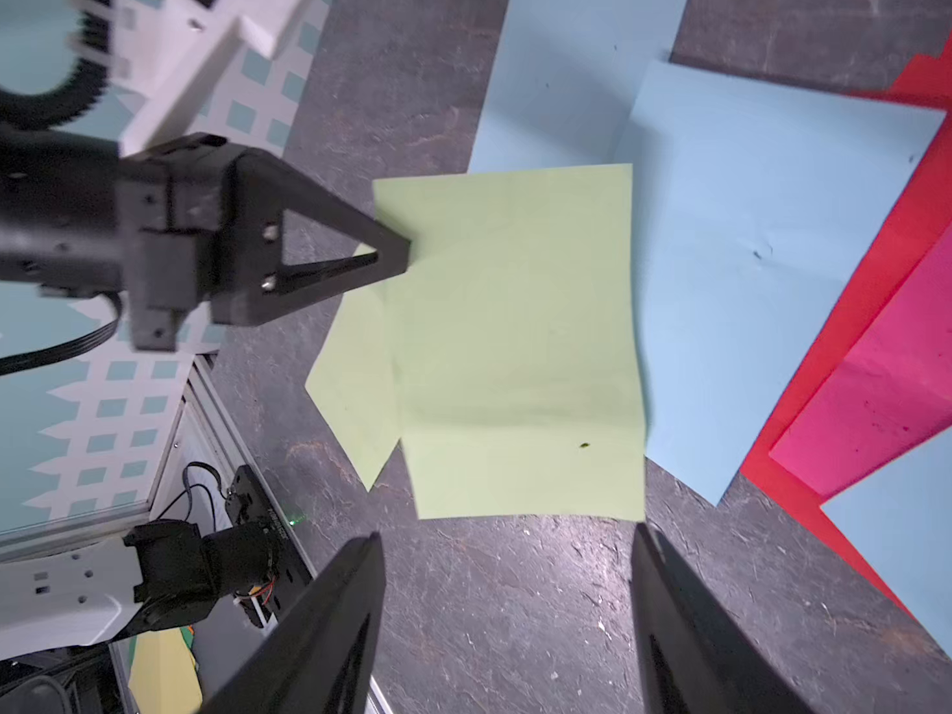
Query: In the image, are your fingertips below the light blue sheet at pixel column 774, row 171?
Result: Yes
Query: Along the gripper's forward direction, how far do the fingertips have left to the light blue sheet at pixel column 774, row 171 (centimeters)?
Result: ~19.5 centimeters
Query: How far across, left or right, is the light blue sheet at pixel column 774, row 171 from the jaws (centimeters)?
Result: Right by 15.4 centimeters
